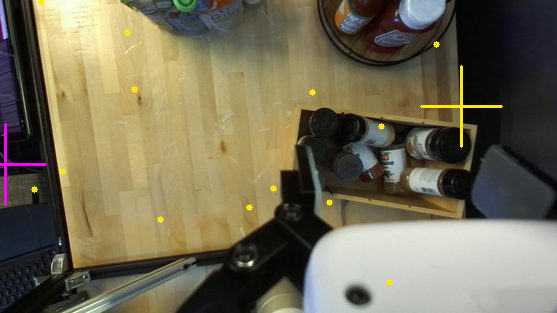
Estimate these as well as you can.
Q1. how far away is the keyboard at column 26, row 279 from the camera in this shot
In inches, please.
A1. 29.3 inches

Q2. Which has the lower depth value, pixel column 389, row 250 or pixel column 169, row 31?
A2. Pixel column 389, row 250

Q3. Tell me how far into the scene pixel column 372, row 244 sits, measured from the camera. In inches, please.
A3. 3.4 inches

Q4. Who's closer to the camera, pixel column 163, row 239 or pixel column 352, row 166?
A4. Pixel column 352, row 166

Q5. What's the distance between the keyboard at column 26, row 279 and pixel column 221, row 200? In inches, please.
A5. 22.7 inches

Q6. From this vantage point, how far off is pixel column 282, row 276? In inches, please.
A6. 4.5 inches

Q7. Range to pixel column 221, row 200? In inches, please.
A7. 22.9 inches

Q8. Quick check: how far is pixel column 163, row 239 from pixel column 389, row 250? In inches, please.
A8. 22.5 inches

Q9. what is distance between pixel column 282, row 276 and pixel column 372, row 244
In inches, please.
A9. 1.7 inches

